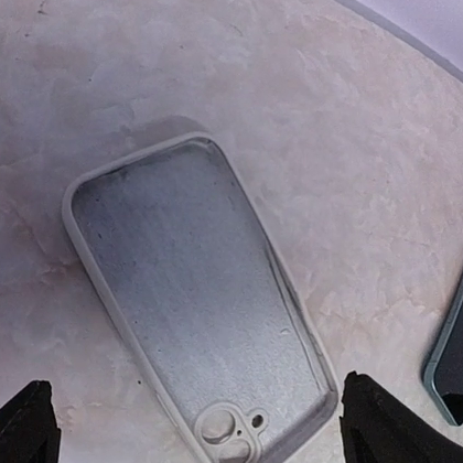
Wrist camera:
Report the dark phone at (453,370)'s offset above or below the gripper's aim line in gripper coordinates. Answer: down: 9.9 cm
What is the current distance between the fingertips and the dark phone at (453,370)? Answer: 21.0 cm
